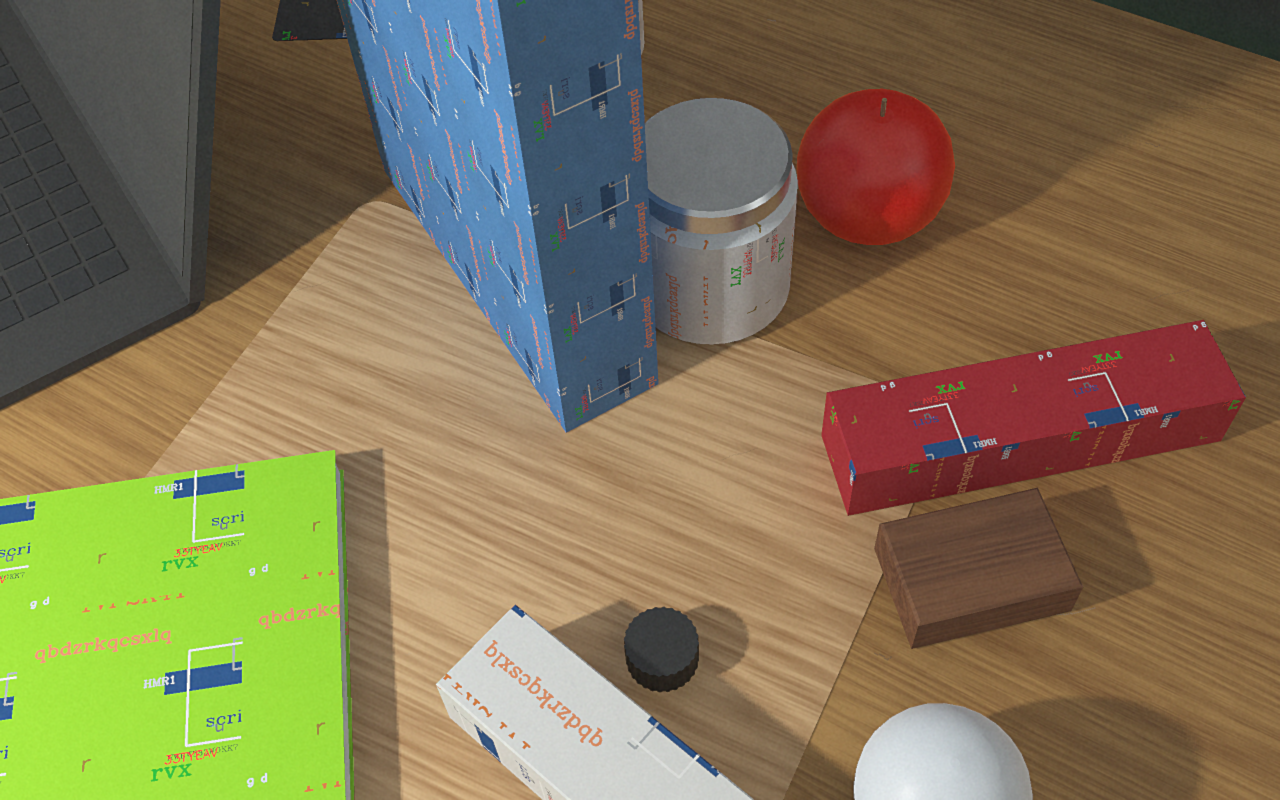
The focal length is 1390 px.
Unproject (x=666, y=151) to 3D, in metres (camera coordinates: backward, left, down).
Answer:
(-0.635, -0.012, -0.114)

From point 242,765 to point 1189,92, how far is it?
608 mm

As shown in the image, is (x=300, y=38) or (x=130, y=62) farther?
(x=300, y=38)

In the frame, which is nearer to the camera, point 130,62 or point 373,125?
point 130,62

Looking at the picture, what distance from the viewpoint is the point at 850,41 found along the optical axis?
0.814 meters

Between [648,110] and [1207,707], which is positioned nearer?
[1207,707]

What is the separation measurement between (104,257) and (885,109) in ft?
1.340

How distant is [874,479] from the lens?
613 millimetres

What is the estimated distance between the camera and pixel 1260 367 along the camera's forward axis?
2.213 ft

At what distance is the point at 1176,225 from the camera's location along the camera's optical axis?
2.383ft

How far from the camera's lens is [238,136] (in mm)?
791

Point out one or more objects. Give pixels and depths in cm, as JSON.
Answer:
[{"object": "block", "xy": [976, 567], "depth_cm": 59.2}, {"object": "box", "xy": [1028, 416], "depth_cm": 61.8}]

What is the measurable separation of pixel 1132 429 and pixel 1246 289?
134 millimetres

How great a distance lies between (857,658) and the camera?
23.60 inches

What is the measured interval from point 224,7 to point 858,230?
428 millimetres

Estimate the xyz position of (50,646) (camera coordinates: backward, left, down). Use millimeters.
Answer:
(-597, 253, 106)

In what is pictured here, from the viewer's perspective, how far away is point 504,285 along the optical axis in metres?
0.637

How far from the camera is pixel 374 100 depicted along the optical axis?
703 millimetres
